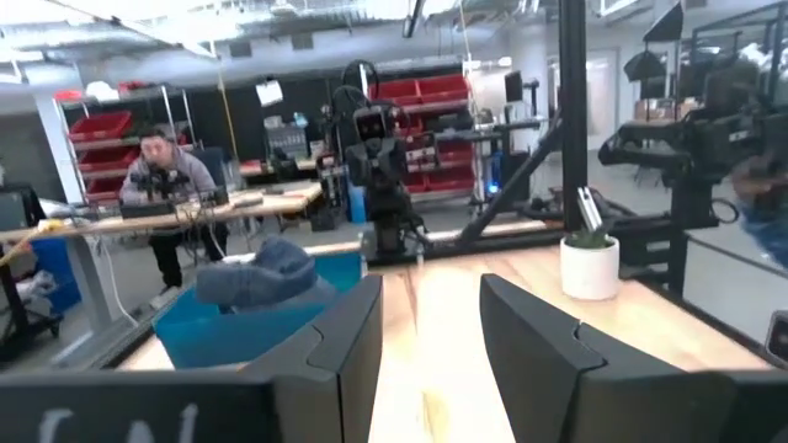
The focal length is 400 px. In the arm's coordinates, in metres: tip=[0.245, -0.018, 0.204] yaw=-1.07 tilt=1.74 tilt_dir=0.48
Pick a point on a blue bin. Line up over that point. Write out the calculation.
Blue bin: pixel (234, 326)
Where the gripper would land: below the image
Offset right in the image ≈ -0.221 m
Offset up in the image ≈ 0.348 m
Image right, in the arm's axes = (cos(yaw), sin(yaw)) = (cos(-1.07), sin(-1.07)) = (0.480, -0.877)
Image up, in the arm's axes = (-sin(yaw), cos(yaw)) = (0.877, 0.480)
Move = offset right × image right + offset up × image up = -0.221 × (0.480, -0.877) + 0.348 × (0.877, 0.480) = (0.199, 0.361) m
Goal = tip + move = (0.245, -0.018) + (0.199, 0.361) = (0.444, 0.343) m
Distance to move = √(0.199² + 0.361²) = 0.412 m
Already lined up (within 0.02 m)? 0.412 ≥ 0.02, so no
